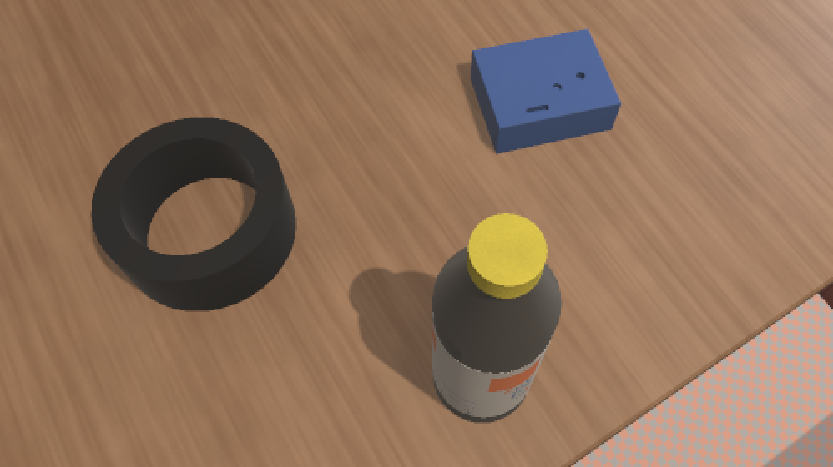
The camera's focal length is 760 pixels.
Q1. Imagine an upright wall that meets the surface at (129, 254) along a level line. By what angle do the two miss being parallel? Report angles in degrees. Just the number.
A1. 90

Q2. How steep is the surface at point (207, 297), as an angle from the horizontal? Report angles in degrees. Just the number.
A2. 90

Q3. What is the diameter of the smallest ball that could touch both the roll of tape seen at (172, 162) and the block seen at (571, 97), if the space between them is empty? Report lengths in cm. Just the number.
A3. 13.8

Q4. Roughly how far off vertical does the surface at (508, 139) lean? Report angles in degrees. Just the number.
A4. 0

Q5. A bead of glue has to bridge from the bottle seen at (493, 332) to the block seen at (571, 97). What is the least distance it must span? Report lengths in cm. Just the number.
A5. 12.1

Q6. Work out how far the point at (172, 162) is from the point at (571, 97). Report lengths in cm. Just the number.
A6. 25.6

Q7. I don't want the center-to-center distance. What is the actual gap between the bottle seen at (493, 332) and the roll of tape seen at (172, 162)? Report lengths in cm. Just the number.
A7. 11.0

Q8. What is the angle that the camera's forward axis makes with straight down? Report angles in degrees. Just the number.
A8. 25

